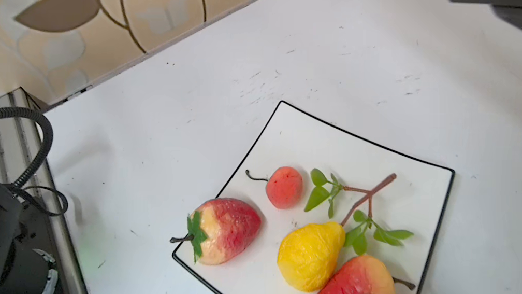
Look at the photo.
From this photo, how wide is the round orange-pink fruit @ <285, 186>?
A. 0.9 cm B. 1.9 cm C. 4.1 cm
C
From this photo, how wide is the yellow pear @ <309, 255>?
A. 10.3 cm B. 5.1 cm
B
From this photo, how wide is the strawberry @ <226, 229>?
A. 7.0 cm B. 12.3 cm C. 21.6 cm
A
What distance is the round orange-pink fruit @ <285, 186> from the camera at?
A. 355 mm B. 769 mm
A
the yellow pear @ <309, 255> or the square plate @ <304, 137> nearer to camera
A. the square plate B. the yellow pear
B
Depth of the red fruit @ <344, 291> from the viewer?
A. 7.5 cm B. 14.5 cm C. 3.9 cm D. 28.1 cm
D
